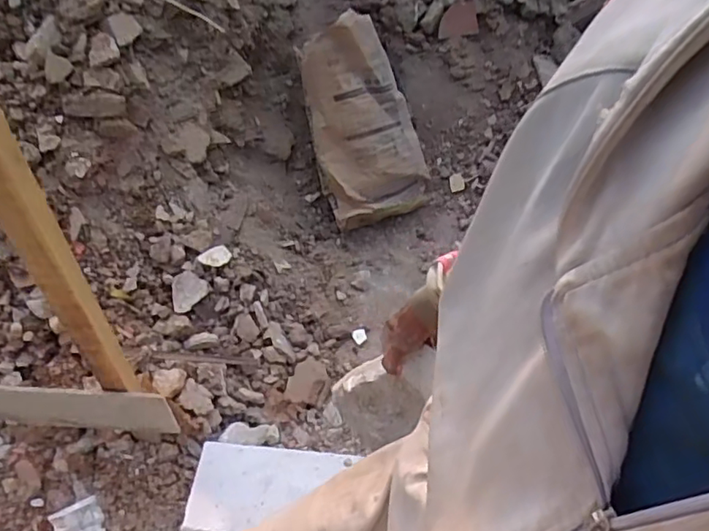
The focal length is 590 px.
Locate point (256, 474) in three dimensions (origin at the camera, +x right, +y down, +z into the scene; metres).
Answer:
(-0.216, 0.460, 1.264)

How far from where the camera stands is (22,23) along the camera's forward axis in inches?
58.96

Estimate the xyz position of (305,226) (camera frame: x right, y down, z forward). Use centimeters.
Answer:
(-16.2, -12.5, 193.4)

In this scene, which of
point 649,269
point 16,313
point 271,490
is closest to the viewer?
point 649,269

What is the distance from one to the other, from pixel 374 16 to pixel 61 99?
4.307 feet

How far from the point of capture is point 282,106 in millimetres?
2020

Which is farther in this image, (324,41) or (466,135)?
(466,135)

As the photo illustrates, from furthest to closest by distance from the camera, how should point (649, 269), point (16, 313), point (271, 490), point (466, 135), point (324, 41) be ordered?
point (466, 135)
point (324, 41)
point (16, 313)
point (271, 490)
point (649, 269)

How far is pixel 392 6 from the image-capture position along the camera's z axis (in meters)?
2.356

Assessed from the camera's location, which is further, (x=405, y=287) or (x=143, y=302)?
(x=405, y=287)

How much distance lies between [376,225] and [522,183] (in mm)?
1733

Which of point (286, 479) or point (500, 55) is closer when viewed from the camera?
point (286, 479)

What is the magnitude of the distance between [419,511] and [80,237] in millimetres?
1269

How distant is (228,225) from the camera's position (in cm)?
168.7

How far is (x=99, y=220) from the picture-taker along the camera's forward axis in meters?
1.504

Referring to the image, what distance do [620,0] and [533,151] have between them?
73 millimetres

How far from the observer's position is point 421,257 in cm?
194.8

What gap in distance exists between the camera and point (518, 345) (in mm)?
280

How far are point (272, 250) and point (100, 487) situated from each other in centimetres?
79.4

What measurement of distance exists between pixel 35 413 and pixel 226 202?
2.540ft

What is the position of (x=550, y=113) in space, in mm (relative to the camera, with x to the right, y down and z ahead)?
(94, -72, 286)

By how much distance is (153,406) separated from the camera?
1193mm

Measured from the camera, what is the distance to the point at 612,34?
0.855 feet
